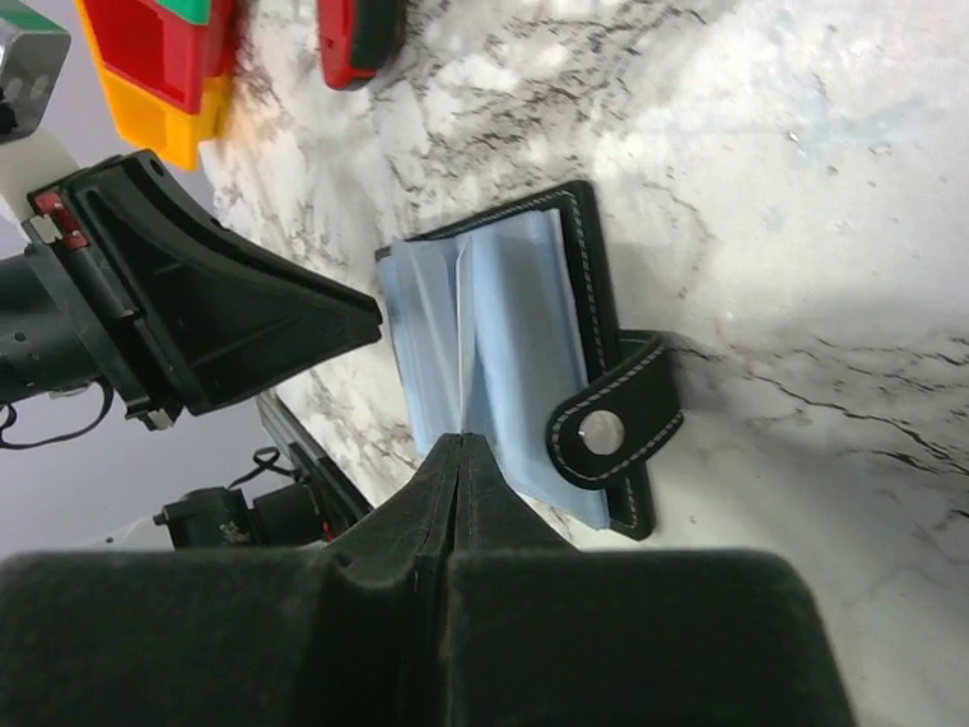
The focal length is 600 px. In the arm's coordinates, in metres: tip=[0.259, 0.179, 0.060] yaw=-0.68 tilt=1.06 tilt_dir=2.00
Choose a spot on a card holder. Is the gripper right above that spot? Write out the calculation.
Card holder: pixel (627, 390)
Going straight down, the gripper lands at: (587, 401)
Gap right in the image ≈ 0.022 m
Gap up in the image ≈ 0.016 m
Image right, in the arm's axes = (cos(yaw), sin(yaw)) = (cos(-0.68), sin(-0.68)) = (0.778, -0.629)
Image up, in the arm's axes = (-sin(yaw), cos(yaw)) = (0.629, 0.778)
Move = gap right × image right + gap up × image up = 0.022 × (0.778, -0.629) + 0.016 × (0.629, 0.778) = (0.027, -0.001) m
Goal = tip + move = (0.259, 0.179) + (0.027, -0.001) = (0.286, 0.178) m
Distance to move = √(0.027² + (-0.001)²) = 0.027 m
Lined up (within 0.02 m)? 0.027 ≥ 0.02, so no
